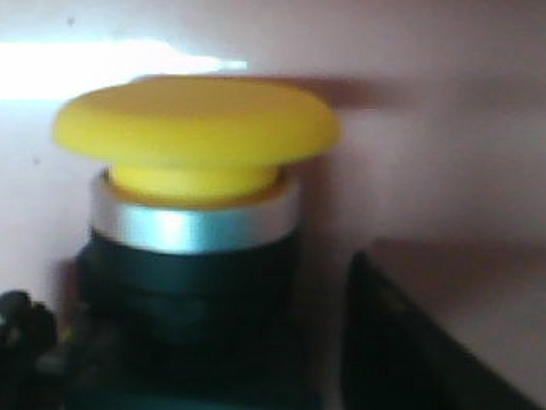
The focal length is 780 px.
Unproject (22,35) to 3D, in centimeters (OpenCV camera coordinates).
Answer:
(-4.3, -2.9, 12.8)

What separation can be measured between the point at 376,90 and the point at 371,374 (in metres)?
0.047

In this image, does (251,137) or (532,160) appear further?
(532,160)

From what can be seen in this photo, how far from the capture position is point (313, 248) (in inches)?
5.31

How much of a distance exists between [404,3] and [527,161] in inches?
1.26

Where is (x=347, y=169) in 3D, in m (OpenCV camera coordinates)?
(0.012, -0.006, 0.132)

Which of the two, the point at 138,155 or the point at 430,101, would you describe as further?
the point at 430,101

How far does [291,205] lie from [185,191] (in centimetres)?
1.8

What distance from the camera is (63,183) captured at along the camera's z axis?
0.134 metres

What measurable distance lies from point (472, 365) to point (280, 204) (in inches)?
1.15

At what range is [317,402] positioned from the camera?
0.109 m

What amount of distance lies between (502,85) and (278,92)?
0.136ft

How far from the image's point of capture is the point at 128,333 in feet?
0.350

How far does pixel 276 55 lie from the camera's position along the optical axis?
0.128 metres

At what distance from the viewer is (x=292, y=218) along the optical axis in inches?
4.25

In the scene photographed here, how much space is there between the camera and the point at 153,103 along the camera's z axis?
0.316 feet

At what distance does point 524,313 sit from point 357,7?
57 millimetres

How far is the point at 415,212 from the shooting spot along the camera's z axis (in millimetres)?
133

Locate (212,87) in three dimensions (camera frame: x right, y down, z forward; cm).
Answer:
(-0.8, -1.7, 10.8)

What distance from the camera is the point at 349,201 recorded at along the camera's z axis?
0.133m

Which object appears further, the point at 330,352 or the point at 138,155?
the point at 330,352
